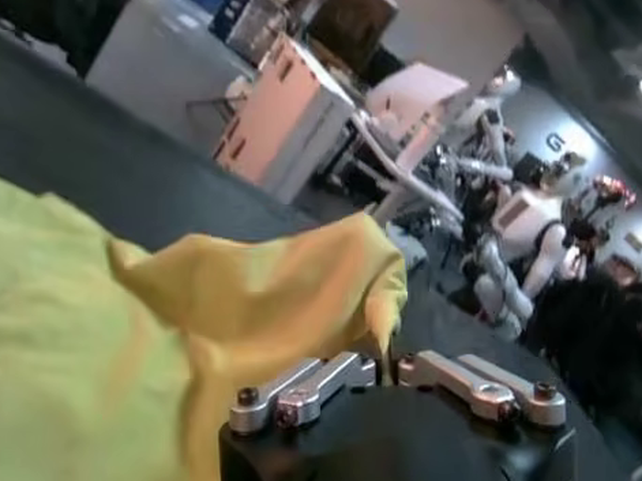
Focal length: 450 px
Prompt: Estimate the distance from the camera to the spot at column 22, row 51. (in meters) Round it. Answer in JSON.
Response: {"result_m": 0.5}

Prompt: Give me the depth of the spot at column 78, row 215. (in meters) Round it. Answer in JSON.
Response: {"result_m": 0.3}

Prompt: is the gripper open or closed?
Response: nearly closed

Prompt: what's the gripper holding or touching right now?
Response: a piece of yellow fabric

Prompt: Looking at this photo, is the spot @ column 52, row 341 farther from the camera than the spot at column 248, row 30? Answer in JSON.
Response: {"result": false}

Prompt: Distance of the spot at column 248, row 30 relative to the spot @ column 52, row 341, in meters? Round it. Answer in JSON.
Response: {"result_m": 6.4}

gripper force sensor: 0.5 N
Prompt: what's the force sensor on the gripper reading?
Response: the gripper force sensor reads 0.5 N.

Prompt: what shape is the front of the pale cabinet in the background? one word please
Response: rectangular

